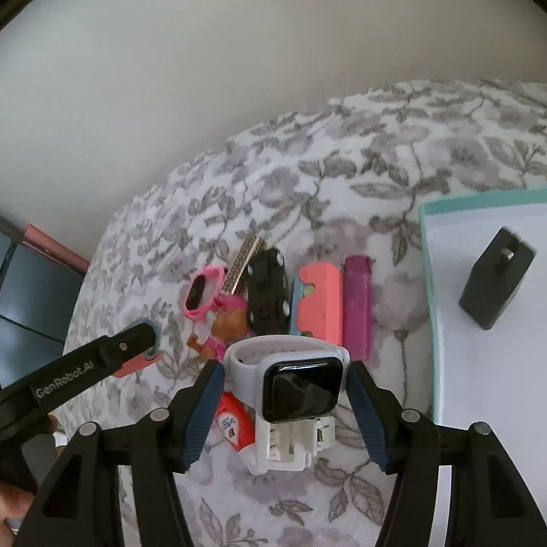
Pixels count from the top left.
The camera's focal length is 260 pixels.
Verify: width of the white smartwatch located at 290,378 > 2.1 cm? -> yes
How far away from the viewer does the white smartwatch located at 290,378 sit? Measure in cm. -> ~10.1 cm
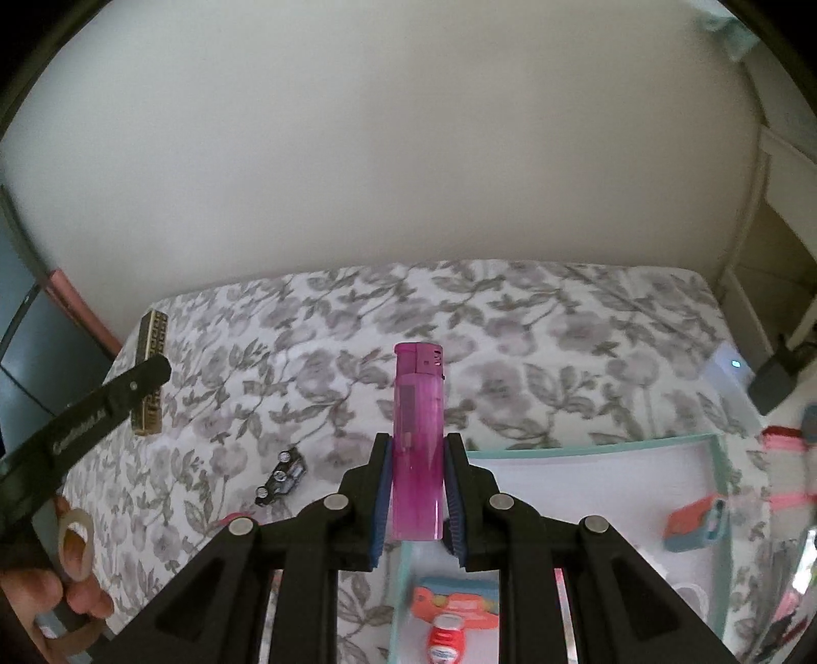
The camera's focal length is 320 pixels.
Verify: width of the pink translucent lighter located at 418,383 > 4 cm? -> no
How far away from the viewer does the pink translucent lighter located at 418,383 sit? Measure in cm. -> ~12.2 cm
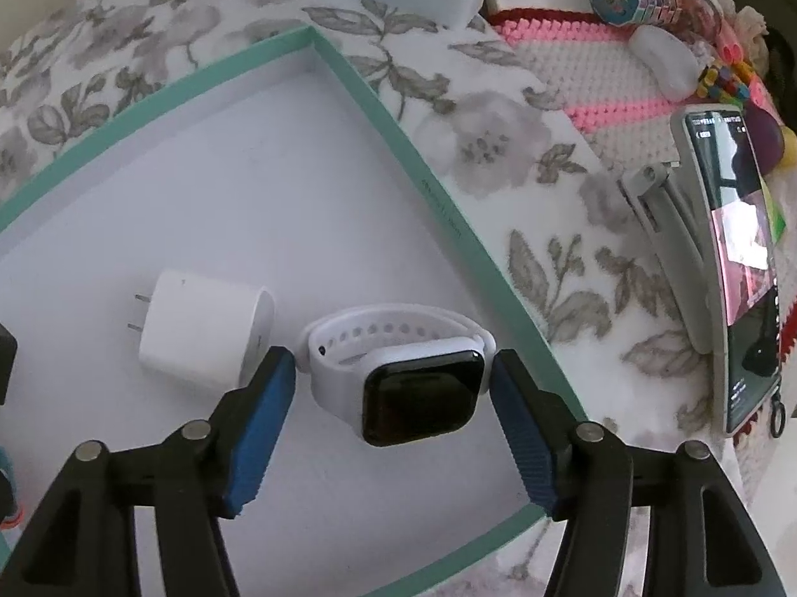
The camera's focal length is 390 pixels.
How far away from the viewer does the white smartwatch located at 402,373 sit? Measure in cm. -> ~9.5 cm
